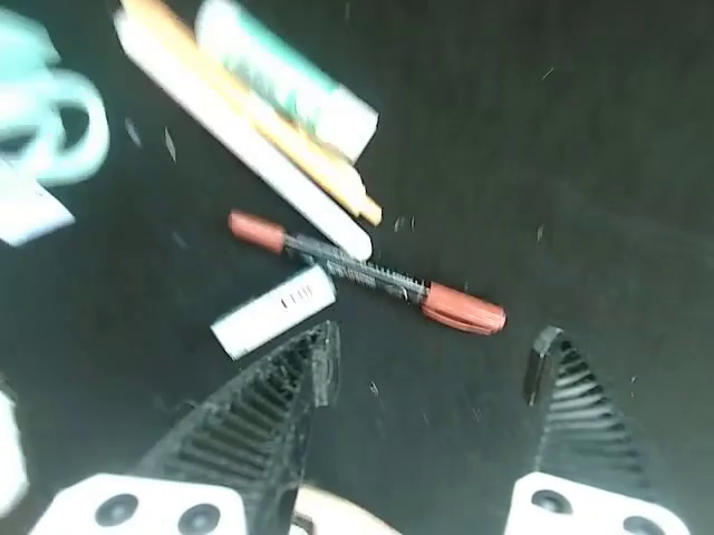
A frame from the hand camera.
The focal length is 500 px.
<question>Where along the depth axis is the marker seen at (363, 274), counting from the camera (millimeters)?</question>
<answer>The z-distance from the camera to the marker seen at (363, 274) is 261 millimeters.</answer>
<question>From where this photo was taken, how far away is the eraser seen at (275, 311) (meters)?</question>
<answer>From the viewpoint of this photo, the eraser seen at (275, 311) is 0.249 meters away.</answer>
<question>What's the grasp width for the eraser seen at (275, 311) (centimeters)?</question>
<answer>To grasp the eraser seen at (275, 311), the gripper must open about 2.1 centimeters.</answer>
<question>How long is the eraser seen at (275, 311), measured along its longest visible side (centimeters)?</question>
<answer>Along its longest axis, the eraser seen at (275, 311) measures 6.3 centimeters.</answer>
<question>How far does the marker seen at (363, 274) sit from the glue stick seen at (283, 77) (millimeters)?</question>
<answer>The distance separating the glue stick seen at (283, 77) and the marker seen at (363, 274) is roughly 104 millimeters.</answer>
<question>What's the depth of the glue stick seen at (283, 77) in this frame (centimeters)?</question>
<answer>The distance between the lens and the glue stick seen at (283, 77) is 24.4 centimeters.</answer>
